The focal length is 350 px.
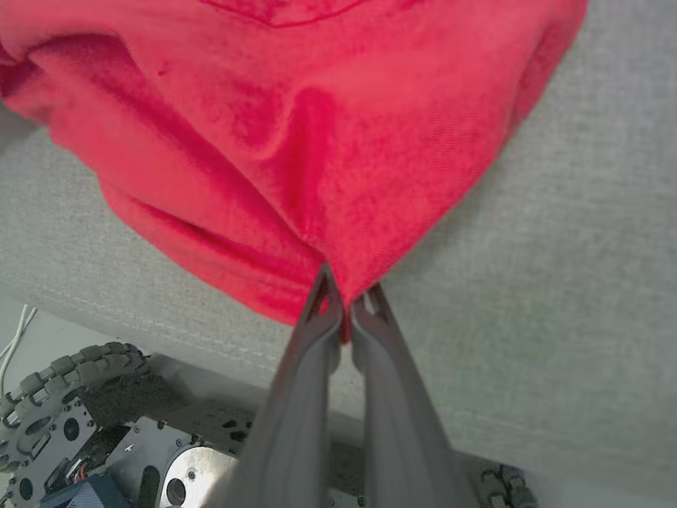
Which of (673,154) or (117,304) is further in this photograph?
(117,304)

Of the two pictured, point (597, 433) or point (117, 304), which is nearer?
point (597, 433)

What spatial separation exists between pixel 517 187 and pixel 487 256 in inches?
0.99

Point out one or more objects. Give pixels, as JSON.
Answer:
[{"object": "white cable", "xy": [13, 344]}, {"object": "roller wheel", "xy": [31, 391]}, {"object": "garment", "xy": [285, 126]}]

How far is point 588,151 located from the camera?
10.7cm

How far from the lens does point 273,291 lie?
131mm

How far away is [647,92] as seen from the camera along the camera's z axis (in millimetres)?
100

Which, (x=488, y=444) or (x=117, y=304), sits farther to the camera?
(x=117, y=304)

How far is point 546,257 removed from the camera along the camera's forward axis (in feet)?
0.37

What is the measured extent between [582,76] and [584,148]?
0.074 feet

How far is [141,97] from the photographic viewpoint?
5.62 inches

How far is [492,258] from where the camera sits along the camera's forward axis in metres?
0.12

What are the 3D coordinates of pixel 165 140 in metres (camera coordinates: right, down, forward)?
(-0.069, -0.046, 0.137)

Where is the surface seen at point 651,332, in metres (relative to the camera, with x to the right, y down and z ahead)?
(0.096, 0.024, 0.102)

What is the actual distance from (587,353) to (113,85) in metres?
0.21

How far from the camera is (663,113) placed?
3.90 inches

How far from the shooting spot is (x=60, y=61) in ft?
0.48

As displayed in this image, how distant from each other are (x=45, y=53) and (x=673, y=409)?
0.909 feet
